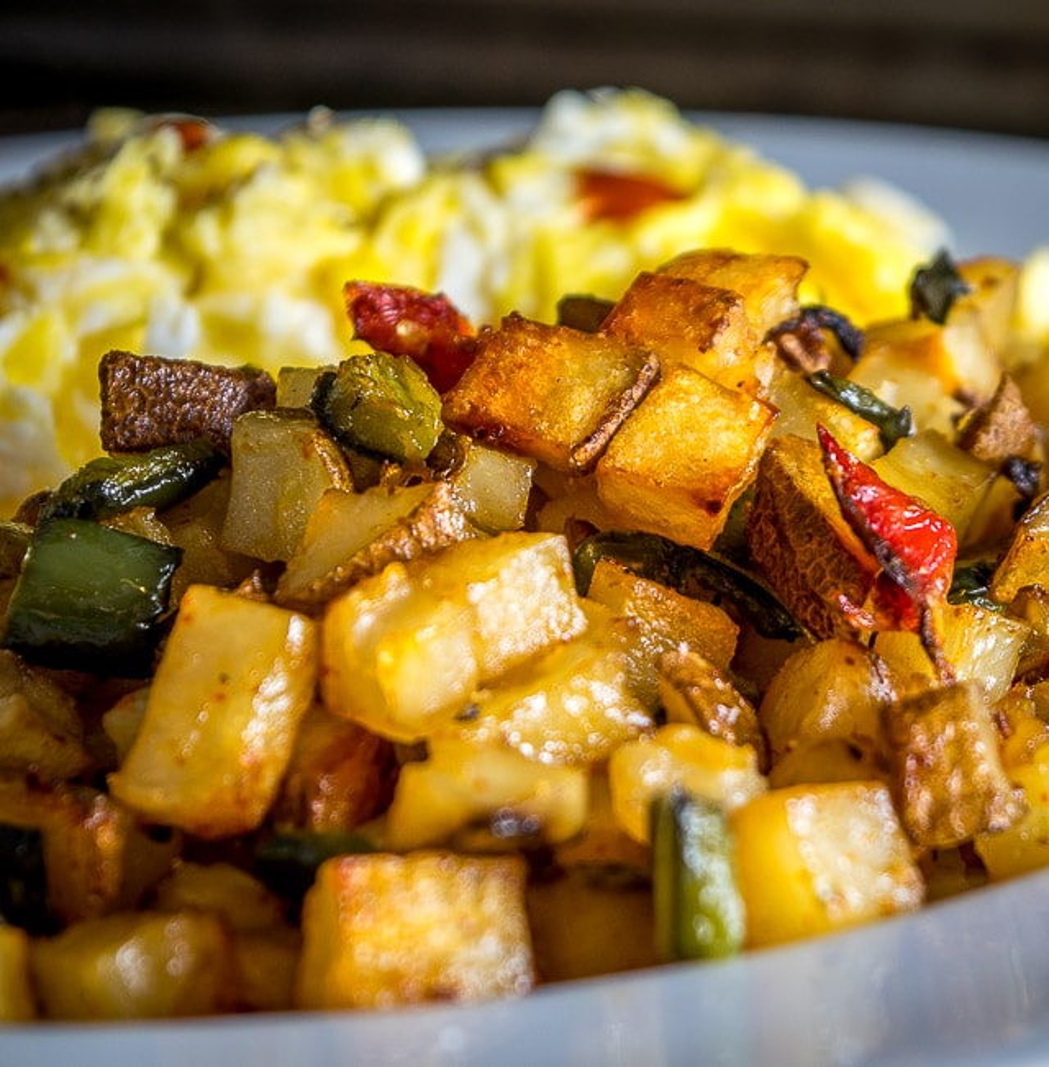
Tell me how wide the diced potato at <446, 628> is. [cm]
1.1 cm
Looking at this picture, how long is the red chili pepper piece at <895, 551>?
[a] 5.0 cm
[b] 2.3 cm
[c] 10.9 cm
b
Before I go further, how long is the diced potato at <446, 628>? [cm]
2.1 cm
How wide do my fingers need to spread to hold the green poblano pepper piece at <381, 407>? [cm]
1.1 cm
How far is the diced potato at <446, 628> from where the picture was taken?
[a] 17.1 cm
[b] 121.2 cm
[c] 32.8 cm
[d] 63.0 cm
a
